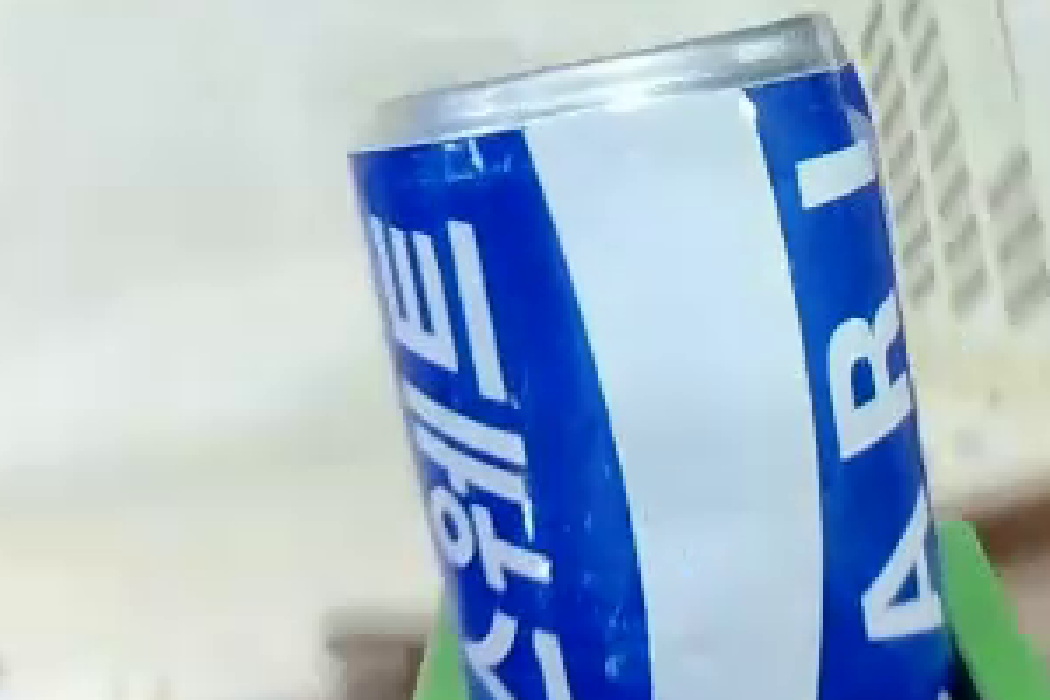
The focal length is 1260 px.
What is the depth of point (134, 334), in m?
0.374
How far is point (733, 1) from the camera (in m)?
0.399
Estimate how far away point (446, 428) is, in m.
0.107
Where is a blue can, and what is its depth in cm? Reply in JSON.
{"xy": [631, 253], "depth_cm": 10.0}
